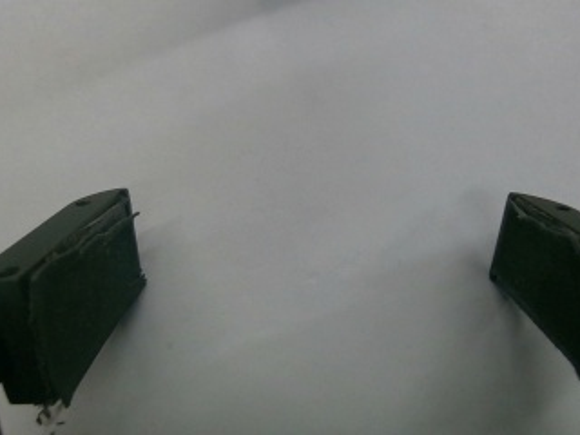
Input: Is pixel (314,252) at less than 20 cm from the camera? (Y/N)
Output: Y
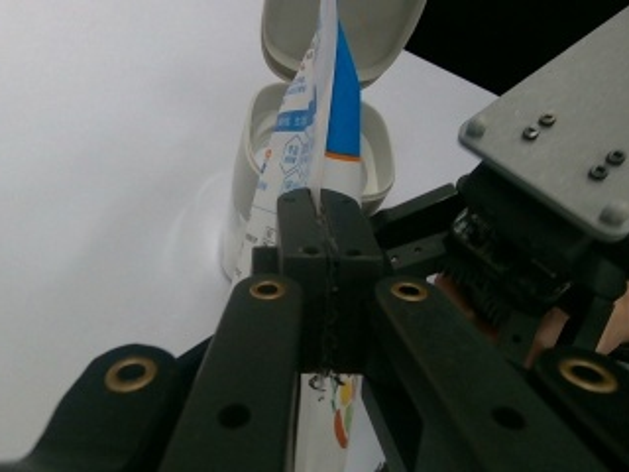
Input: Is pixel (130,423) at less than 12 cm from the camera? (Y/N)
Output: Y
